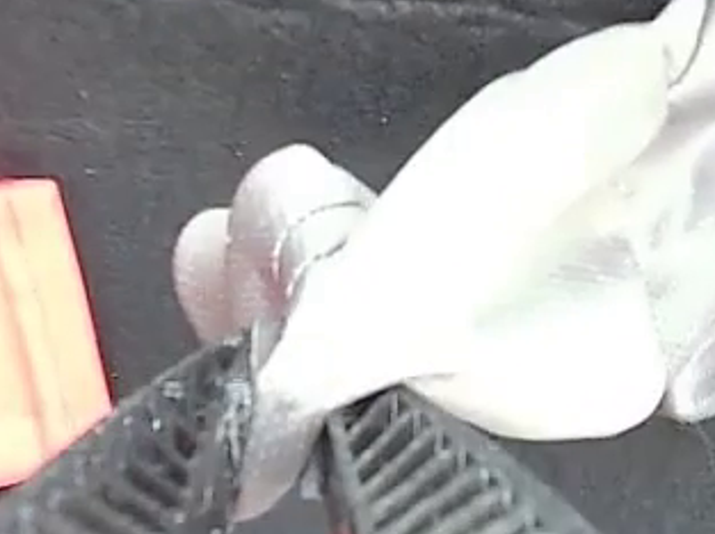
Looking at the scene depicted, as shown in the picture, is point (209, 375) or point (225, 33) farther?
point (225, 33)

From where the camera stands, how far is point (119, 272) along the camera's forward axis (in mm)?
272

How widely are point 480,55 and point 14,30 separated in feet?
0.376

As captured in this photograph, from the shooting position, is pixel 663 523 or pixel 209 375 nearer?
pixel 209 375

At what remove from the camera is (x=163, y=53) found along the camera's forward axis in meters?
0.256

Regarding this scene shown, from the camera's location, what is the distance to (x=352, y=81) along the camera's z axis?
0.847ft

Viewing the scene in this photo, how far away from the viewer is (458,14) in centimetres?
25.4

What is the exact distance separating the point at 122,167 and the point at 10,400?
0.211ft

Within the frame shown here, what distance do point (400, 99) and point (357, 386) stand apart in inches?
5.79

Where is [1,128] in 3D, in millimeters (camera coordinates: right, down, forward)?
(-89, -35, 260)

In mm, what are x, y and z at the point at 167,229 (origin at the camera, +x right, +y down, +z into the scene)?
(-49, -10, 270)

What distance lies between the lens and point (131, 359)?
0.915ft

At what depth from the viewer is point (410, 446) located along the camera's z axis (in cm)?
11.1

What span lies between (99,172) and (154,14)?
0.139 ft

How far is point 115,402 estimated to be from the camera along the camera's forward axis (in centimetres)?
28.3

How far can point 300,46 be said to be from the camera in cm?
25.6

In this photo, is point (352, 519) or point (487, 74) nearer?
point (352, 519)

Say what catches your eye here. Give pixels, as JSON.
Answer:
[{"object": "grey shirt", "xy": [581, 265]}]
